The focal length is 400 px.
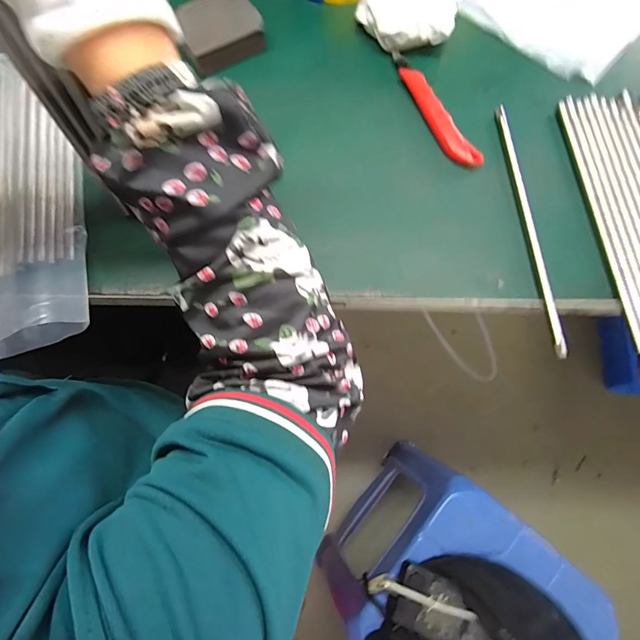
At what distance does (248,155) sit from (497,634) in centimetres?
61.3

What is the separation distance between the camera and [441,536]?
56.1 cm

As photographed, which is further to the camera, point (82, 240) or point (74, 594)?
point (82, 240)

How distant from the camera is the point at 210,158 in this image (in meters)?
0.179

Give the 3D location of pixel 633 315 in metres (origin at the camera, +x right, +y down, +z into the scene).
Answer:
(0.256, -0.004, 0.329)

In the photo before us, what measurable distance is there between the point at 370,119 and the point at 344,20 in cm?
13.7

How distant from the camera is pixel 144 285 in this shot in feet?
1.128

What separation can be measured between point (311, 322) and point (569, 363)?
99.4 cm

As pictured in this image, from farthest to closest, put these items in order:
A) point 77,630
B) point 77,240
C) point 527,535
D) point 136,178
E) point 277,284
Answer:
1. point 527,535
2. point 77,240
3. point 277,284
4. point 136,178
5. point 77,630

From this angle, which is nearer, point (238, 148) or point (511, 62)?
point (238, 148)

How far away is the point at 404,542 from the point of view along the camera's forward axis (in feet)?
1.893

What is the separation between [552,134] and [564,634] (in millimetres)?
571

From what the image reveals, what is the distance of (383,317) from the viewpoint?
1.050m

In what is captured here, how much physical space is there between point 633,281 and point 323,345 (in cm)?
29.9

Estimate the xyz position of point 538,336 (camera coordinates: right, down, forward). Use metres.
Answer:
(0.540, 0.041, 0.995)

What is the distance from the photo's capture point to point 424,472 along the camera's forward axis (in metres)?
0.684

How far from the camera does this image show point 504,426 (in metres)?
0.994

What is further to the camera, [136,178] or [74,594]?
[136,178]

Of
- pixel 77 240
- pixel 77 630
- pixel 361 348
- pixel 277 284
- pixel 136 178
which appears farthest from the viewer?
pixel 361 348

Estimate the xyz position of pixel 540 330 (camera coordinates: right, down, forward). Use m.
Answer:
(0.541, 0.025, 0.990)

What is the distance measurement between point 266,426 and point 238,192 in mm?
111

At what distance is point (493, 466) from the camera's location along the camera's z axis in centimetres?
97.0

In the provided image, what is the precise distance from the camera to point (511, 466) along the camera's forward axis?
96.6 centimetres
